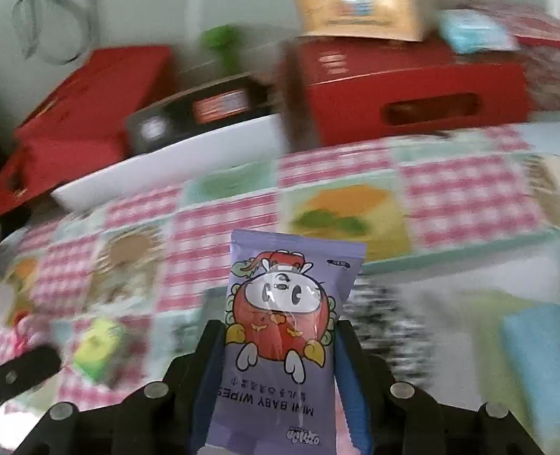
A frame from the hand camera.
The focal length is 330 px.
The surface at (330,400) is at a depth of 4 inches.
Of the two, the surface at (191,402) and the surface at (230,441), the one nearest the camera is the surface at (191,402).
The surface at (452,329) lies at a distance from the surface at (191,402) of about 8 inches.
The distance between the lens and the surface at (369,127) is 16 inches.
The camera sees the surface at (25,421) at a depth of 9 inches.
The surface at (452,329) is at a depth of 8 inches.
